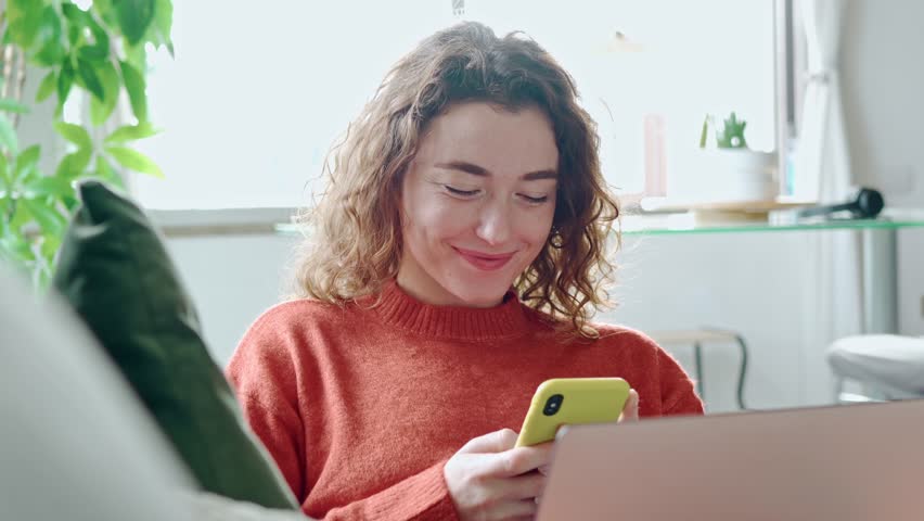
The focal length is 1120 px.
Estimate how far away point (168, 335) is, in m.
0.721
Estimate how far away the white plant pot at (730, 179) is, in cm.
245.9
